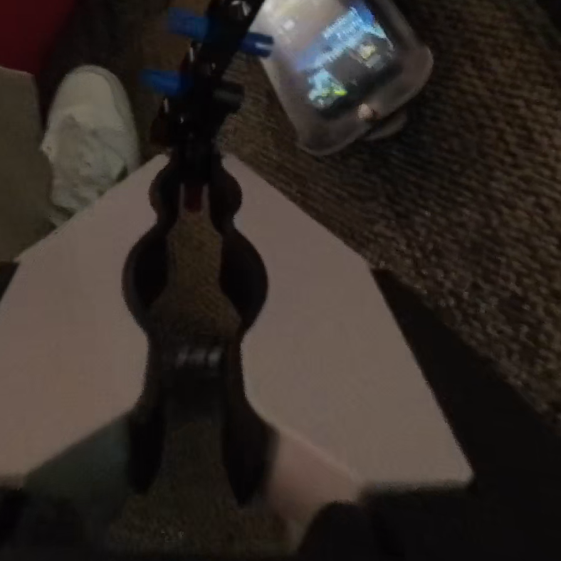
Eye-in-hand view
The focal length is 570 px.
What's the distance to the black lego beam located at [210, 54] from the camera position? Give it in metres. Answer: 0.115 m
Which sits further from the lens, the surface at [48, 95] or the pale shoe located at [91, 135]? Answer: the surface at [48, 95]
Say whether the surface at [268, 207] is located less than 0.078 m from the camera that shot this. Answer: no
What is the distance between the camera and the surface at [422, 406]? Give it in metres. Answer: 0.078 m
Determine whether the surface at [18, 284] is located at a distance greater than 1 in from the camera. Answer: yes
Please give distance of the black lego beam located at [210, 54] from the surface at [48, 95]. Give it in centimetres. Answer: 70.3 cm
